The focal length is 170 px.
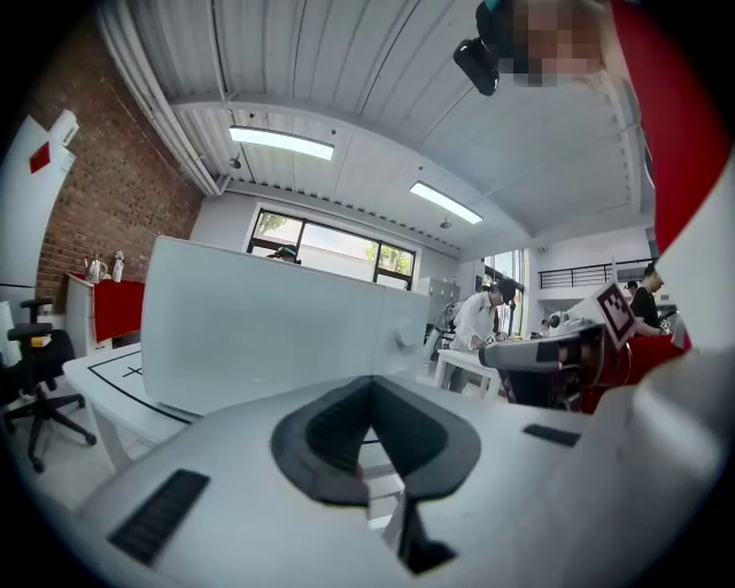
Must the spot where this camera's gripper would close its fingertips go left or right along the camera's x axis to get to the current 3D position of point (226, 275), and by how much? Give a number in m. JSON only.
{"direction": "left", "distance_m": 0.194}

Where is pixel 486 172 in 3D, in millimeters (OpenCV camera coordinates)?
(1493, -1526, 1678)

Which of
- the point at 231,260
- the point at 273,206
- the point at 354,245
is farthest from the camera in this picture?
the point at 354,245

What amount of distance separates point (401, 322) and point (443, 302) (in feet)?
11.435

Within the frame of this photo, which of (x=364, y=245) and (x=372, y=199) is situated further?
(x=364, y=245)

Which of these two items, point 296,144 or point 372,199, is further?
point 372,199

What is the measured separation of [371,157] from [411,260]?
2512 millimetres

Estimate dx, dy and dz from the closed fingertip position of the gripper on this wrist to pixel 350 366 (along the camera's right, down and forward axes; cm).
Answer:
(-3.4, 5.9, 14.0)

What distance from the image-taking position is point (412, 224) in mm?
3419

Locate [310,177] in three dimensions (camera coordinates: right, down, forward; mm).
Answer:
(-908, -1829, 2362)

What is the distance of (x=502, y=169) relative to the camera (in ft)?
5.020

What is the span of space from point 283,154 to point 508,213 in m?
3.359

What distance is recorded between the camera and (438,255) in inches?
157.99

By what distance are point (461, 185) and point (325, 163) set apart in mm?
1825

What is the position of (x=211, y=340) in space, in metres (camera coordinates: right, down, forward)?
(-0.210, 0.064, 0.182)

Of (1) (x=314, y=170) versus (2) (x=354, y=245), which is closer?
(1) (x=314, y=170)

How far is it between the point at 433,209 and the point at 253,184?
3.265 metres

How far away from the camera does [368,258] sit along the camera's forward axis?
11.836 feet

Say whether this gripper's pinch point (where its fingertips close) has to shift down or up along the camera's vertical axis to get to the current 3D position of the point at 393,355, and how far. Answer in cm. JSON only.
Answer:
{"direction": "down", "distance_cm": 4.8}

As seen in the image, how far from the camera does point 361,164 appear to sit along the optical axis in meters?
2.026

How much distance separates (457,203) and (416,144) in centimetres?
90.4

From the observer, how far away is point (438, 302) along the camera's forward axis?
3366 millimetres

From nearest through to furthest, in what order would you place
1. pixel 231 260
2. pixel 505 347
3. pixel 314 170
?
1. pixel 505 347
2. pixel 231 260
3. pixel 314 170

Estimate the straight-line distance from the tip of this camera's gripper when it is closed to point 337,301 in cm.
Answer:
15.2

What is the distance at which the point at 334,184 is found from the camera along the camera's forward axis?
248.9 centimetres

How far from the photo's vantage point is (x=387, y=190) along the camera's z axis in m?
2.489

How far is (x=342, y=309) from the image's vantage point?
0.249 metres
